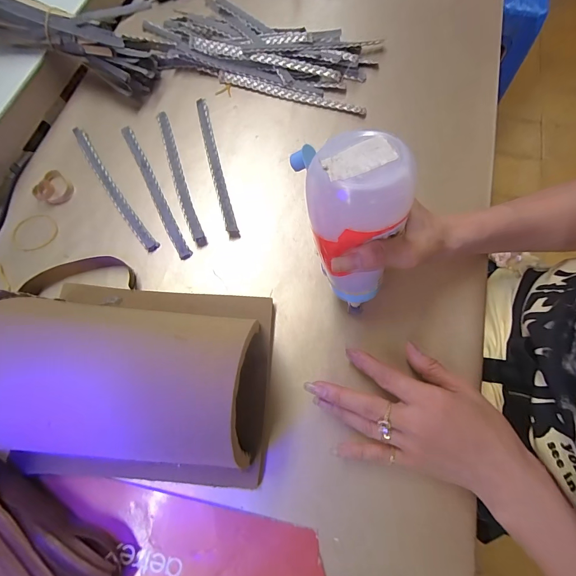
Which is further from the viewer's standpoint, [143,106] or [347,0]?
[347,0]

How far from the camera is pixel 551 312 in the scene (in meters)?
0.279

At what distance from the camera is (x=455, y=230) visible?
0.271m

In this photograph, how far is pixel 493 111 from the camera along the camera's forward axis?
39.4cm

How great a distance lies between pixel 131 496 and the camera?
0.264 meters

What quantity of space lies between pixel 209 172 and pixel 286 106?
13.5cm

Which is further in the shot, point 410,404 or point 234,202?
point 234,202

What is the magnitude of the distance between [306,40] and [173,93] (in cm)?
18.2

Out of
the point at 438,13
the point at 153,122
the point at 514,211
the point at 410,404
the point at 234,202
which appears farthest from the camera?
the point at 438,13

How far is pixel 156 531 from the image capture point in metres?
0.258

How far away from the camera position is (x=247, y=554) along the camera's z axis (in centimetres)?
25.1

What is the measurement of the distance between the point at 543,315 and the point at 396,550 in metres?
0.230

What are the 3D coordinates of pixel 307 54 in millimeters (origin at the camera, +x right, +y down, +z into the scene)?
(24, -293, 406)

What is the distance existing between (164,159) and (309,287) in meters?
0.229

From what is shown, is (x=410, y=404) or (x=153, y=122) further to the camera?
(x=153, y=122)

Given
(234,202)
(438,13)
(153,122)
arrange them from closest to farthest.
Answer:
1. (234,202)
2. (153,122)
3. (438,13)

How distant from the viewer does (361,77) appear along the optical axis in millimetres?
414

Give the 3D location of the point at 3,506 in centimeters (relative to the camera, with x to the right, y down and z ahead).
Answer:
(-20.7, 15.8, 23.4)

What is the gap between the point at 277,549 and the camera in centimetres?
25.3

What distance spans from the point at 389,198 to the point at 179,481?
0.267 meters

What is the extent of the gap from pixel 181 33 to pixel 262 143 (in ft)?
0.696

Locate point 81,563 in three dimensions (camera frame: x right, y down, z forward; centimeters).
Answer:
(-14.8, 19.7, 23.1)

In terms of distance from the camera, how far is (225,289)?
0.324 m
